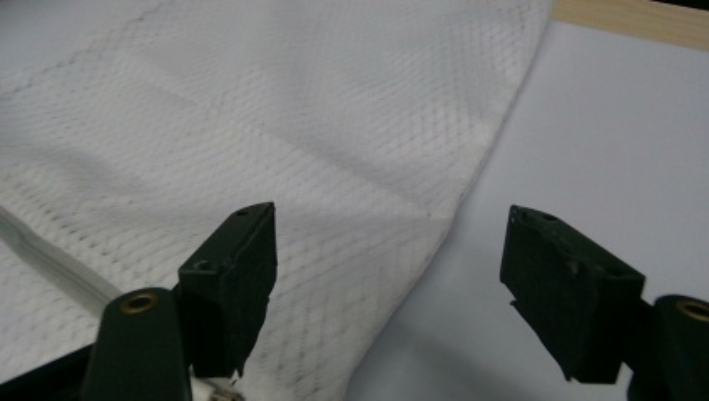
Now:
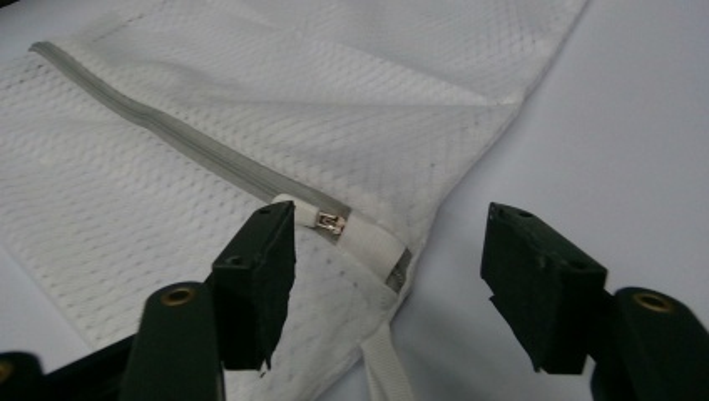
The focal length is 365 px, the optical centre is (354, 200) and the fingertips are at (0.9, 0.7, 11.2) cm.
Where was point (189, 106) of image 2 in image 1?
[74, 228]
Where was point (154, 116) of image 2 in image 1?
[31, 241]
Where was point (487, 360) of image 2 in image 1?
out of view
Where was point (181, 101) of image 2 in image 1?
[65, 218]
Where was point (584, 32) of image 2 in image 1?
[525, 111]
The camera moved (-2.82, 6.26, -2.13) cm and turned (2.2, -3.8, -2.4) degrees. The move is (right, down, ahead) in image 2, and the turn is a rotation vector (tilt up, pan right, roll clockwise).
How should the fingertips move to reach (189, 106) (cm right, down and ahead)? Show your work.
In image 1: (74, 228)
Lens distortion: small
With the camera's turn undone = (74, 228) rotated by (-2.2, 3.8, 2.4) degrees = (109, 230)
Disparity in y = 230 − 106 = 124 px
Pixels from centre = 230 − 200 = 30 px
Depth = (focal length × move down − pixels from centre × move ahead) / disparity = (365 × 6.26 − 30 × (-2.13)) / 124 = (2284.9 − (-63.9)) / 124 = 2348.8 / 124 = 18.9 cm
Right of the camera = (x − centre x) × depth / focal length = (189 − 354) × 18.9 / 365 = -8.5 cm
Down from the camera = (y − centre y) × depth / focal length = (106 − 200) × 18.9 / 365 = -4.9 cm
Offset = (right, down, depth) − fingertips = (-8.5, -4.9, 18.9) − (0.9, 0.7, 11.2) = (-9.4, -5.6, 7.7) cm
Is that point where the fingertips would close? no
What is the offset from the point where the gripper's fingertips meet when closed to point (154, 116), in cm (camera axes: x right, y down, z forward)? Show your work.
In image 1: (31, 241)
Lens distortion: small
With the camera's turn undone = (31, 241) rotated by (-2.2, 3.8, 2.4) degrees = (69, 240)
Disparity in y = 240 − 116 = 124 px
Pixels from centre = 240 − 200 = 40 px
Depth = (focal length × move down − pixels from centre × move ahead) / disparity = (365 × 6.26 − 40 × (-2.13)) / 124 = (2284.9 − (-85.2)) / 124 = 2370.1 / 124 = 19.1 cm
Right of the camera = (x − centre x) × depth / focal length = (154 − 354) × 19.1 / 365 = -10.5 cm
Down from the camera = (y − centre y) × depth / focal length = (116 − 200) × 19.1 / 365 = -4.4 cm
Offset = (right, down, depth) − fingertips = (-10.5, -4.4, 19.1) − (0.9, 0.7, 11.2) = (-11.4, -5.1, 7.9) cm
Is that point where the fingertips would close? no
